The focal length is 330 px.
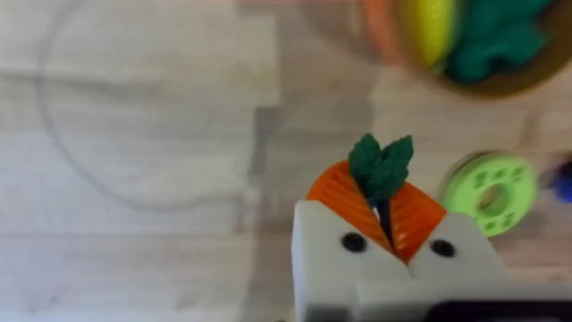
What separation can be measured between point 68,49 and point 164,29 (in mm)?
75

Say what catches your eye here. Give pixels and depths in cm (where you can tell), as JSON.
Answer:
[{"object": "dark-green vegetable", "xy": [382, 163]}, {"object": "bucket", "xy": [465, 54], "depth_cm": 22.0}]

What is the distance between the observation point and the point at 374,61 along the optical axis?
0.933ft

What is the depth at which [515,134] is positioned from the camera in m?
0.330

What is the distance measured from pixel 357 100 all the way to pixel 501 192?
0.190 metres

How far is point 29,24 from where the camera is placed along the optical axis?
0.796 ft

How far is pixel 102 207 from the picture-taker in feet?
0.989

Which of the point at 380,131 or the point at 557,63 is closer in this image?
the point at 557,63

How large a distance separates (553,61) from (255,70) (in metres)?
0.209

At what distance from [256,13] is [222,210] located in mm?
180

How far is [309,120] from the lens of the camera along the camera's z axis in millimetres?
297

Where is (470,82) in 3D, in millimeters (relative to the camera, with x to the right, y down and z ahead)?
(133, -58, 231)

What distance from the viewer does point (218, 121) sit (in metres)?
0.287

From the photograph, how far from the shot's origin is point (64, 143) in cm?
27.7

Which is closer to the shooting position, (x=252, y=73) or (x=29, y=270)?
(x=252, y=73)

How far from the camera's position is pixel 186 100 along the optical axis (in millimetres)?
277

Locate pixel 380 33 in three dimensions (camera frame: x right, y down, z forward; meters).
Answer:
(0.068, -0.092, 0.229)

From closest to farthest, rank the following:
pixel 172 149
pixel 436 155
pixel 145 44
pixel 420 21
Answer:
1. pixel 420 21
2. pixel 145 44
3. pixel 172 149
4. pixel 436 155
